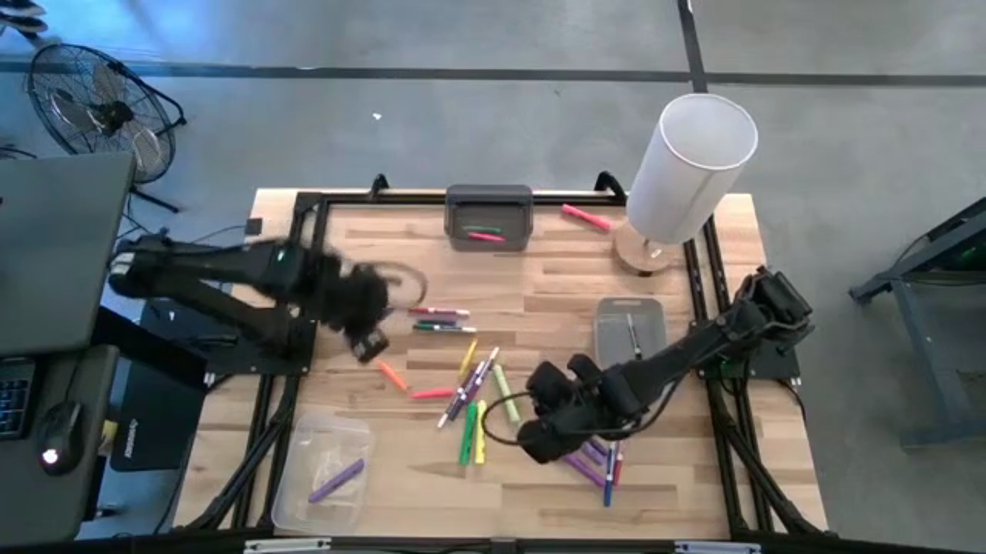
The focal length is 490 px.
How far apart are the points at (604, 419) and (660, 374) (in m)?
0.097
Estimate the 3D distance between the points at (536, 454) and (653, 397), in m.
0.224
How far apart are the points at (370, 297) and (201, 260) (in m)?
0.221
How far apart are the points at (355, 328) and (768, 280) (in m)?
0.612
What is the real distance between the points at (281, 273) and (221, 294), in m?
0.273
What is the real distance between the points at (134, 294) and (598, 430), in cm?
67.9
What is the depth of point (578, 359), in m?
0.831
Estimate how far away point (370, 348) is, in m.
0.748
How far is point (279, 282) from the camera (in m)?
0.615
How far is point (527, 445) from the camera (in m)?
0.756
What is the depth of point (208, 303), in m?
0.796
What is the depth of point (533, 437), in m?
0.758
